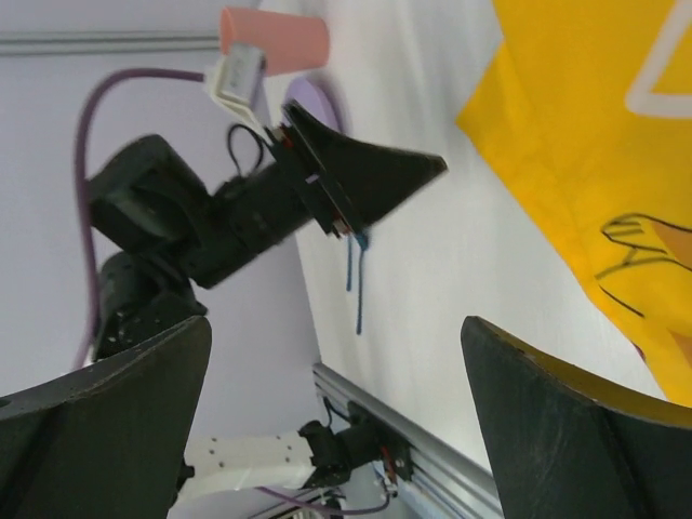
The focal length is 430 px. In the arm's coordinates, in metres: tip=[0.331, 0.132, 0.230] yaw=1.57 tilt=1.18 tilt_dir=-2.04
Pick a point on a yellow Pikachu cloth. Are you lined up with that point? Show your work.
Yellow Pikachu cloth: at (577, 114)
Where the gripper would land if lowered straight down: (666, 238)
Error right in the image ≈ -0.077 m
Error up in the image ≈ 0.056 m
Image right, in the arm's axes = (cos(yaw), sin(yaw)) = (cos(1.57), sin(1.57)) = (0.001, 1.000)
Image up, in the arm's axes = (-sin(yaw), cos(yaw)) = (-1.000, 0.001)
Move = error right × image right + error up × image up = -0.077 × (0.001, 1.000) + 0.056 × (-1.000, 0.001) = (-0.056, -0.077) m
Goal = tip + move = (0.331, 0.132) + (-0.056, -0.077) = (0.275, 0.055) m
Length of the move = √((-0.056)² + (-0.077)²) = 0.095 m
Lined up (within 0.02 m)? 0.095 ≥ 0.02, so no
